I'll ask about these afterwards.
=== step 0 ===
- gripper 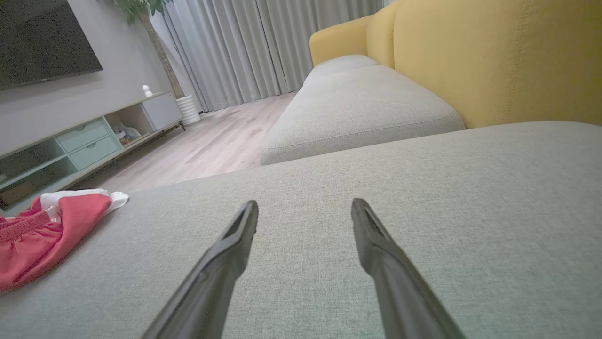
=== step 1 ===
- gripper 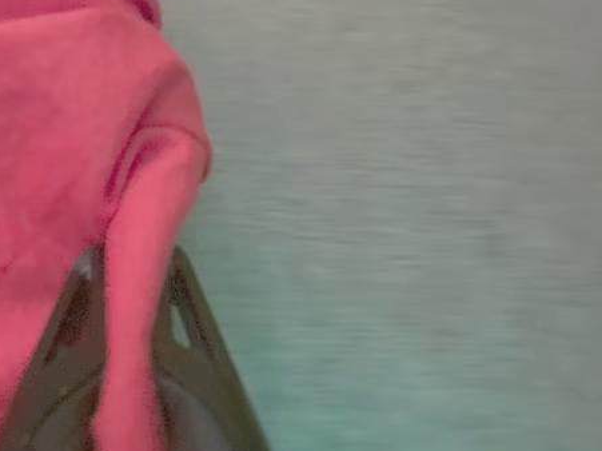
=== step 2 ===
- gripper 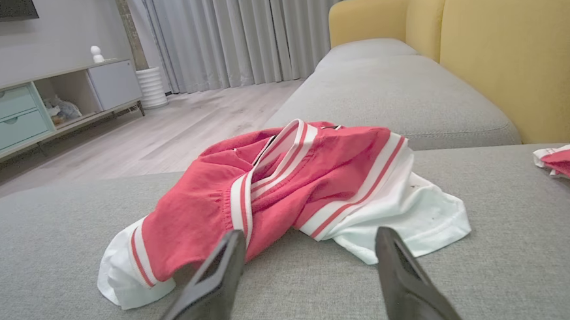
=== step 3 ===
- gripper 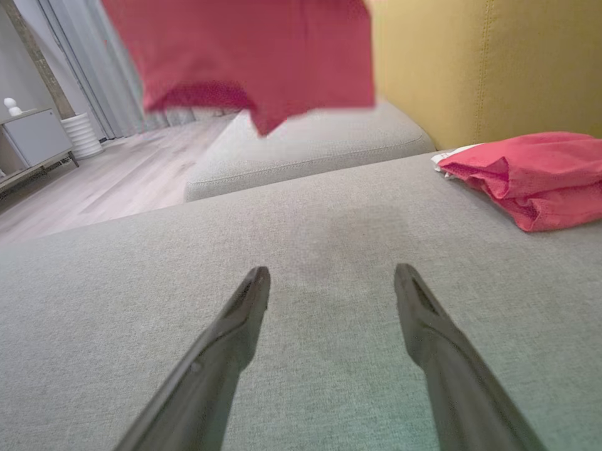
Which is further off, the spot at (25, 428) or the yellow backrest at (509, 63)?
the yellow backrest at (509, 63)

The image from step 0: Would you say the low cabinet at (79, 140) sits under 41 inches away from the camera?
no

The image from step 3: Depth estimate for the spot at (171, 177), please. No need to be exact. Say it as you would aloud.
seventy-eight inches

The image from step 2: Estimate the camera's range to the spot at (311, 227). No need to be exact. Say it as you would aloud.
ten inches

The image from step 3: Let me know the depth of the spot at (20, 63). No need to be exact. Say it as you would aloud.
one hundred thirteen inches

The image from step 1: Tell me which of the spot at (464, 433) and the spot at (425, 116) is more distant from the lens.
the spot at (425, 116)

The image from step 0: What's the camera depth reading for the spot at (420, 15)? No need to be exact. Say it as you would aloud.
thirty-three inches

